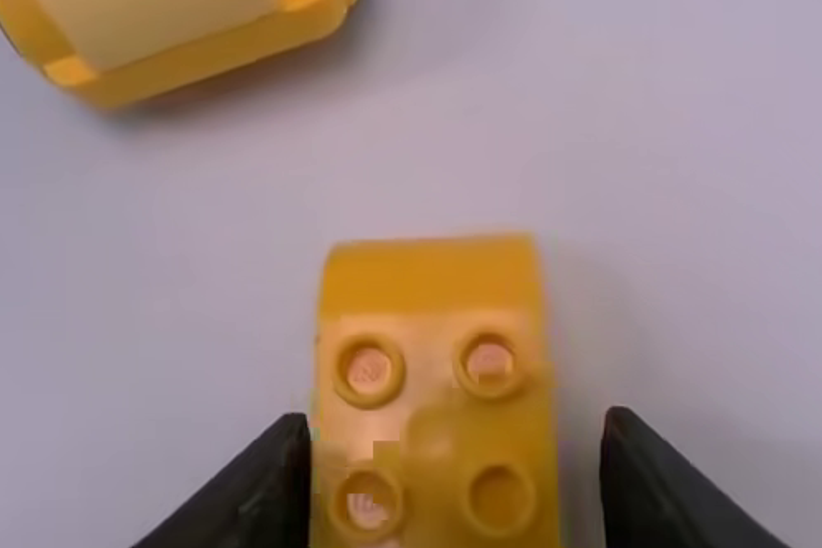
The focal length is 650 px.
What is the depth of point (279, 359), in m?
0.109
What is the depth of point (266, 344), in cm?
11.0
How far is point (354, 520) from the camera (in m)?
0.080
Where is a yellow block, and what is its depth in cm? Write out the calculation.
Position in the image: (431, 449)
Opposite edges: (312, 416), (555, 416)
Size in pixels = 555 - 312 = 243 px
Physical size: about 3.1 cm
Distance from the camera = focal length * physical size / size in pixels = 650 * 3.1 / 243 = 8.3 cm
